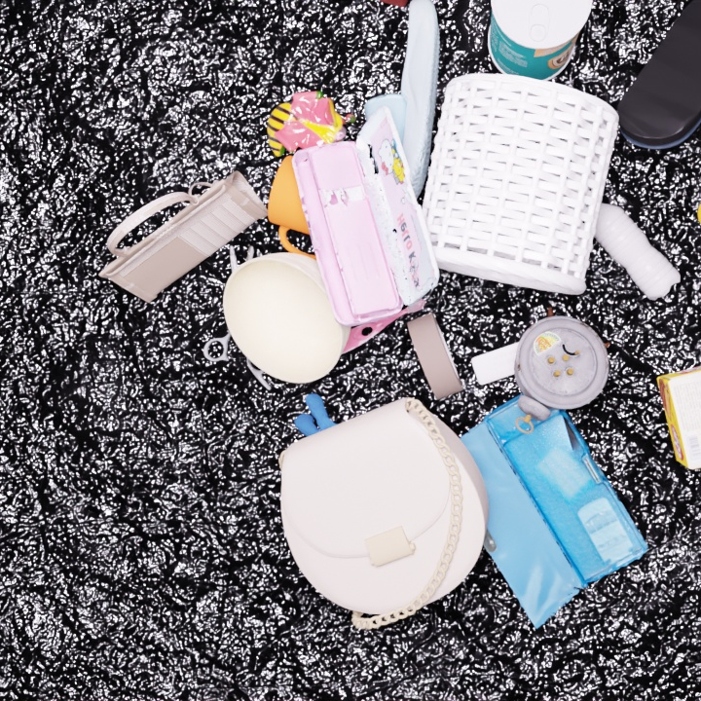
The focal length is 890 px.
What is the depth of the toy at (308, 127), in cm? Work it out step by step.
Endpoints: (268, 137), (350, 115)
Physical span ≈ 9.7 cm
Apparent span = √((350 − 268)² + (137 − 115)²) = 85 px
Distance = focal length × physical span ÷ apparent span = 890 × 9.7 ÷ 85 = 101.6 cm
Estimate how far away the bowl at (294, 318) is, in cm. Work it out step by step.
Endpoints: (289, 252), (289, 383)
Physical span ≈ 14.6 cm
Apparent span = 383 − 252 = 131 px
Distance = focal length × physical span ÷ apparent span = 890 × 14.6 ÷ 131 = 99.2 cm
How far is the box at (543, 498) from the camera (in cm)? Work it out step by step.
Endpoints: (491, 411), (597, 580)
Physical span ≈ 22.9 cm
Apparent span = √((597 − 491)² + (580 − 411)²) = 199 px
Distance = focal length × physical span ÷ apparent span = 890 × 22.9 ÷ 199 = 102.4 cm
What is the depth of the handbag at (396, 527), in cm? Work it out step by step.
Endpoints: (333, 424), (409, 616)
Physical span ≈ 22.3 cm
Apparent span = √((409 − 333)² + (616 − 424)²) = 206 px
Distance = focal length × physical span ÷ apparent span = 890 × 22.3 ÷ 206 = 96.3 cm
